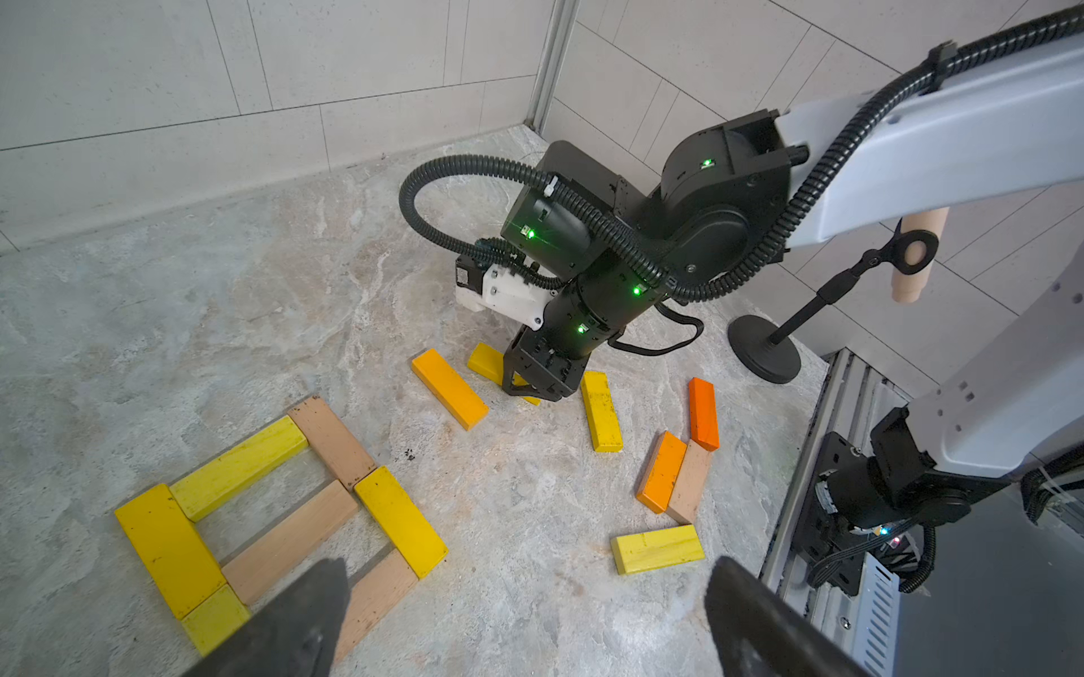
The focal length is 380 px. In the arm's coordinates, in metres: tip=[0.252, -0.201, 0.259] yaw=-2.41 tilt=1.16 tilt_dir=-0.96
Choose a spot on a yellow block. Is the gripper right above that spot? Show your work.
Yellow block: pixel (489, 363)
Spot straight below the gripper: (440, 640)
Gap right in the image ≈ 0.019 m
Gap up in the image ≈ 0.233 m
Image right, in the arm's axes = (cos(yaw), sin(yaw)) = (cos(-2.41), sin(-2.41)) = (-0.744, -0.668)
Image up, in the arm's axes = (-sin(yaw), cos(yaw)) = (0.668, -0.744)
Move = gap right × image right + gap up × image up = 0.019 × (-0.744, -0.668) + 0.233 × (0.668, -0.744) = (0.142, -0.186) m
Target = tip + move = (0.252, -0.201) + (0.142, -0.186) = (0.394, -0.387) m
Distance to move = √(0.142² + (-0.186)²) = 0.234 m
Lined up (within 0.02 m)? 0.234 ≥ 0.02, so no
